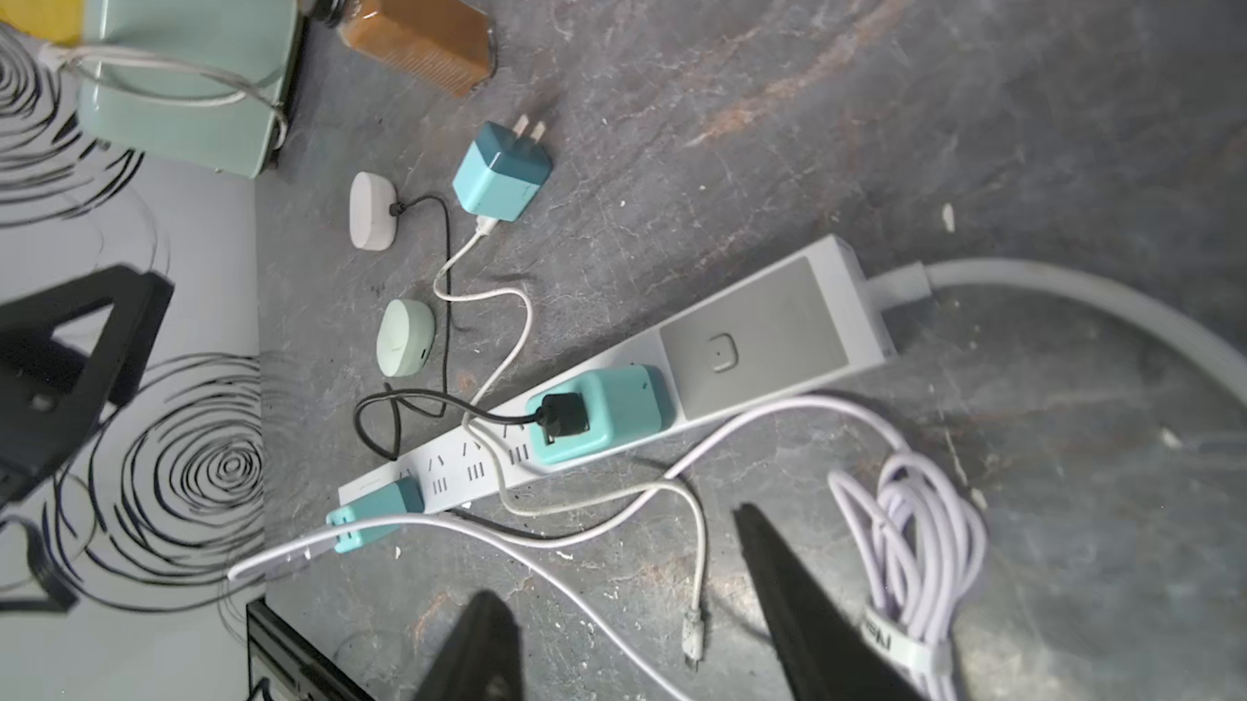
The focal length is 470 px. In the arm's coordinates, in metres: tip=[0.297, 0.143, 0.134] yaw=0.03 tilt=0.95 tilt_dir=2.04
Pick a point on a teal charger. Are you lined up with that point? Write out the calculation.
Teal charger: pixel (590, 413)
Going straight down, the gripper lands at: (777, 561)
Error right in the image ~ -0.053 m
Error up in the image ~ 0.052 m
Image right, in the arm's axes = (cos(yaw), sin(yaw)) = (cos(0.03), sin(0.03)) = (1.000, 0.030)
Image up, in the arm's axes = (-sin(yaw), cos(yaw)) = (-0.030, 1.000)
Move = error right * image right + error up * image up = -0.053 * (1.000, 0.030) + 0.052 * (-0.030, 1.000) = (-0.055, 0.050) m
Goal = tip + move = (0.297, 0.143) + (-0.055, 0.050) = (0.242, 0.193) m
Length of the move = sqrt((-0.055)**2 + 0.050**2) = 0.074 m
Lined up (within 0.02 m)? 0.074 >= 0.02, so no
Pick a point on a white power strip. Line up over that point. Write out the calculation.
White power strip: pixel (751, 338)
Going straight down, the gripper lands at: (777, 561)
Error right in the image ~ 0.007 m (measured in the arm's xy plane; from this camera angle, the point appears left of the landing spot)
Error up in the image ~ 0.079 m
Image right, in the arm's axes = (cos(yaw), sin(yaw)) = (cos(0.03), sin(0.03)) = (1.000, 0.030)
Image up, in the arm's axes = (-sin(yaw), cos(yaw)) = (-0.030, 1.000)
Move = error right * image right + error up * image up = 0.007 * (1.000, 0.030) + 0.079 * (-0.030, 1.000) = (0.005, 0.079) m
Goal = tip + move = (0.297, 0.143) + (0.005, 0.079) = (0.302, 0.222) m
Length of the move = sqrt(0.005**2 + 0.079**2) = 0.079 m
Lined up before moving (within 0.02 m)? 0.079 >= 0.02, so no
